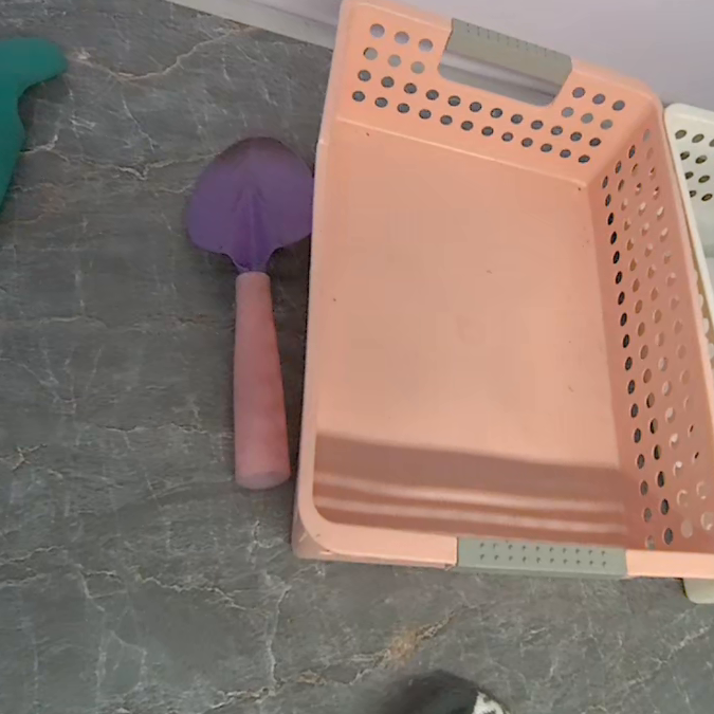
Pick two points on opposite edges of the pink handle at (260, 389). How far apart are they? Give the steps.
Actual size ≈ 10.4 cm
Endpoints: (258, 272), (263, 487)
Size in the image = √((263 - 258)² + (487 - 272)²) = 215 px
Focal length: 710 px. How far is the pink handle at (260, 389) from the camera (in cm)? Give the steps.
Depth = focal length × actual size / size in the image = 710 × 10.4 / 215 = 34.3 cm
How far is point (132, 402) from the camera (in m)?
0.350
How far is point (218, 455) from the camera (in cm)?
35.5
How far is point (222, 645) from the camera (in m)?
0.322
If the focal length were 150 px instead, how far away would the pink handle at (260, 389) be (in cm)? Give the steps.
Depth = focal length × actual size / size in the image = 150 × 10.4 / 215 = 7.3 cm
